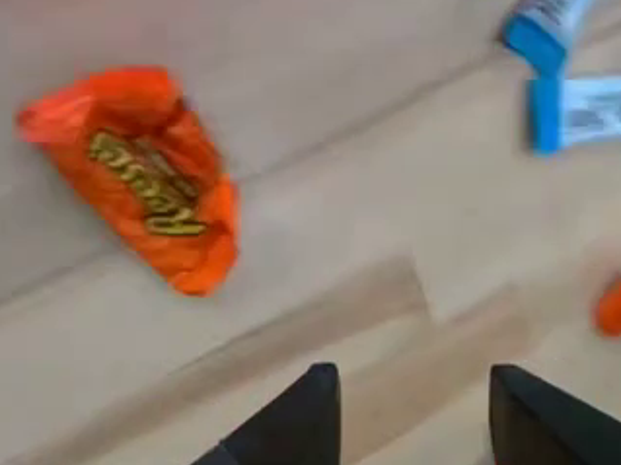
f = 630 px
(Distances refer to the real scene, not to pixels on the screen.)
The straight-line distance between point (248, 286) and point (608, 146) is 190 mm.
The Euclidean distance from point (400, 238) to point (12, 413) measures 164 mm.
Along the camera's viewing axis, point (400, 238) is 271 mm out.
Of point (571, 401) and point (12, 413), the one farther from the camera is point (12, 413).
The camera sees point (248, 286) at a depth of 251 mm.
